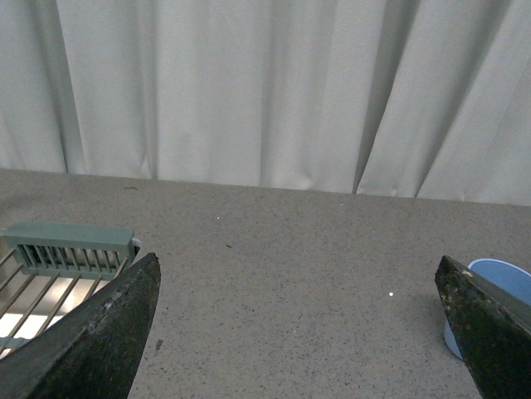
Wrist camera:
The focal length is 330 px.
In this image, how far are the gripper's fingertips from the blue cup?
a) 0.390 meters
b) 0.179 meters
a
